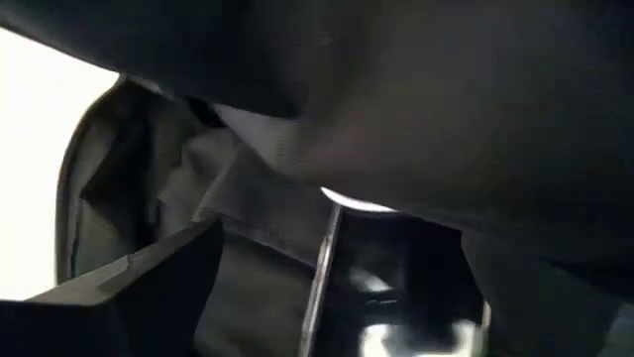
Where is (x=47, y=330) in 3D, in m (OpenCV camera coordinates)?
(-0.037, 0.021, 0.043)

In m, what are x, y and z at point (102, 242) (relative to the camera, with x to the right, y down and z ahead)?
(-0.127, 0.038, 0.191)

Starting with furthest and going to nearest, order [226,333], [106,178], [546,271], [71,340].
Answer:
[106,178] > [226,333] > [546,271] > [71,340]

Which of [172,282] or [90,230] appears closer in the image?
[172,282]

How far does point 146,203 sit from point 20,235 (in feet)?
0.284

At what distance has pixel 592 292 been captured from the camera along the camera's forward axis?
0.206 ft

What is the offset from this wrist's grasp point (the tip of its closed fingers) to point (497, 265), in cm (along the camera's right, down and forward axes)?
(4.0, 0.6, -2.1)

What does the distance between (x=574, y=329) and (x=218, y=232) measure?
93 millimetres

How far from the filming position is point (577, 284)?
6.6 cm

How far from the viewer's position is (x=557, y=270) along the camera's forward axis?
0.232ft

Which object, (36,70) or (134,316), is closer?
(134,316)

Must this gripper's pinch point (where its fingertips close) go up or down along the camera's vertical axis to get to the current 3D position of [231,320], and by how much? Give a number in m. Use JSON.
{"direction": "down", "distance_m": 0.054}

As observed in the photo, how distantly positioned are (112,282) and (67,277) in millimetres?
175

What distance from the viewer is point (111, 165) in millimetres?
201

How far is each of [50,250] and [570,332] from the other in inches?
10.14

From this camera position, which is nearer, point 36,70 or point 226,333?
point 226,333

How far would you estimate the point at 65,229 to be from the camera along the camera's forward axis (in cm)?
19.9

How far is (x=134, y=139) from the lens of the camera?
20.7 cm

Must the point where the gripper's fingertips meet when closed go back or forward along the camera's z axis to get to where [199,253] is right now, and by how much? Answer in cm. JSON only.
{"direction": "back", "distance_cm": 2.2}

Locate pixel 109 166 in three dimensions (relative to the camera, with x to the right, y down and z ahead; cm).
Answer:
(-12.9, -0.8, 20.1)

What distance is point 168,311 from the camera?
0.241 feet

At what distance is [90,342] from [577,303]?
0.091m

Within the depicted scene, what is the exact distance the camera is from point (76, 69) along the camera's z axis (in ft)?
0.759

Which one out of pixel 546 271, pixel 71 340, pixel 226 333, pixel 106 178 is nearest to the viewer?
pixel 71 340

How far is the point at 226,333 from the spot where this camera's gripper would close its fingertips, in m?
0.099

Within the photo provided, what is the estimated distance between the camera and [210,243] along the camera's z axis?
0.309 feet
